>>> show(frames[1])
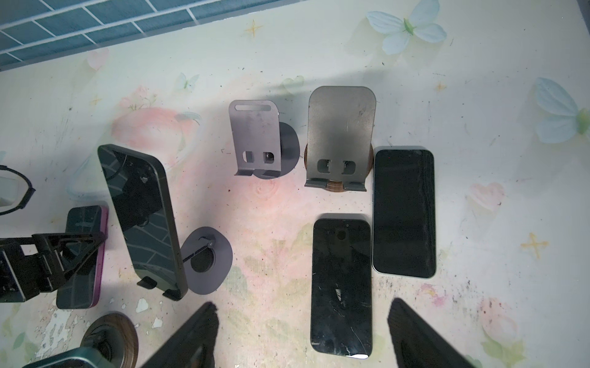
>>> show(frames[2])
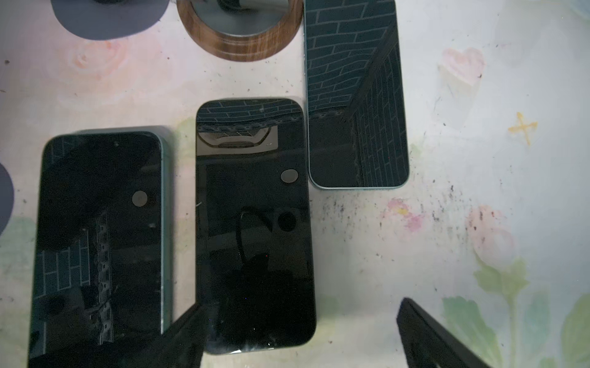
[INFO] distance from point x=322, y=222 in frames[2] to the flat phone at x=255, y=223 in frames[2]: 45 millimeters
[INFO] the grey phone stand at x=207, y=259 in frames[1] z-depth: 291 millimeters
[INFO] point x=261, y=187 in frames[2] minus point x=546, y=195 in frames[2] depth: -24 millimeters
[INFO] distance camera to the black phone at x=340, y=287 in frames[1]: 254 millimeters
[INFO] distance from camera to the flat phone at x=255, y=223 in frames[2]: 132 millimeters
